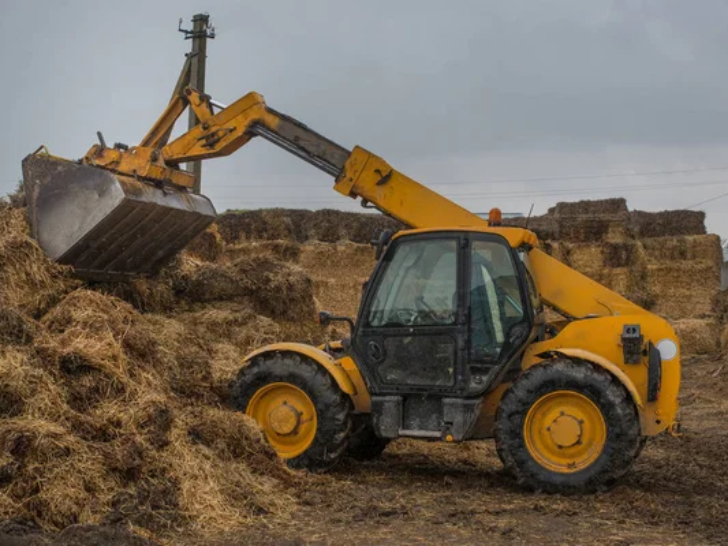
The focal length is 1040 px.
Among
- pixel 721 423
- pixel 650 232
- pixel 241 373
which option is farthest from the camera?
pixel 650 232

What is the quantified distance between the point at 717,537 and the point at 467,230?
2.92 m

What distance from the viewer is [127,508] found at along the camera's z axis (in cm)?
589

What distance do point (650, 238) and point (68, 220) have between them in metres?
15.5

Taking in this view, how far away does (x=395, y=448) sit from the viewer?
9.62 m

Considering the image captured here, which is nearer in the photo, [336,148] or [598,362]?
[598,362]

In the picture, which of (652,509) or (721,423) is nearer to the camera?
(652,509)

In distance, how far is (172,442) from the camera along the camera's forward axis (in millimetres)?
6833

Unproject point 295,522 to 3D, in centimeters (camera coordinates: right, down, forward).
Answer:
(-42, 152, 634)

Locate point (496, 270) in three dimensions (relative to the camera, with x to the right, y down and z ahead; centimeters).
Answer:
(99, -2, 783)

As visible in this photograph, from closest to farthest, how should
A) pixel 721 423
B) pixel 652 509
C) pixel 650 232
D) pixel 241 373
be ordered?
pixel 652 509 < pixel 241 373 < pixel 721 423 < pixel 650 232

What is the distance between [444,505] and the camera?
6.95 m

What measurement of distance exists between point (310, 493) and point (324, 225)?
48.5 ft

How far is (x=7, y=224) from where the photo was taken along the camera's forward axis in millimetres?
9426

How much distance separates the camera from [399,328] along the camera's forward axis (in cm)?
793

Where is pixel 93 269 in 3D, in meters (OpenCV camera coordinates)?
(-2.52, -0.03, 9.68)

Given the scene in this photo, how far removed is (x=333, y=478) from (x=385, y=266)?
5.47 feet

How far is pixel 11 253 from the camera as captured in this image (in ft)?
29.5

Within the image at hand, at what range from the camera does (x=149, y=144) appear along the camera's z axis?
33.8 feet

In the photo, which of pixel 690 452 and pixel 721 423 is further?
pixel 721 423

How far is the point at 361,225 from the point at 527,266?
45.7 feet

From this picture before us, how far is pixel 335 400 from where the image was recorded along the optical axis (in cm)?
796

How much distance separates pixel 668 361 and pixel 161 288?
5163 mm
